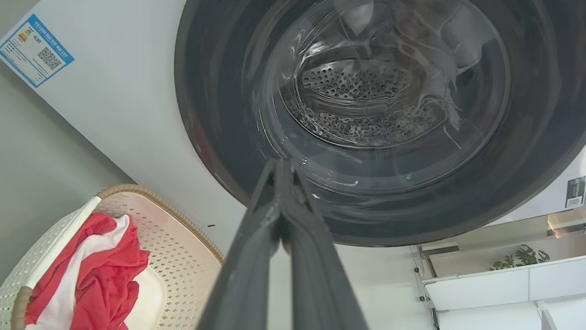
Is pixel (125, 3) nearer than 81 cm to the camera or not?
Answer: yes
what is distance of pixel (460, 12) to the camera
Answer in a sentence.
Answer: As far as I can tell, pixel (460, 12) is 30.1 cm from the camera.
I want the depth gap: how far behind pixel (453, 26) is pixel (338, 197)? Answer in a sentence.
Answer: The range offset of pixel (338, 197) beyond pixel (453, 26) is 16.3 cm.
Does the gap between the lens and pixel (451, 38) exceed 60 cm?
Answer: no
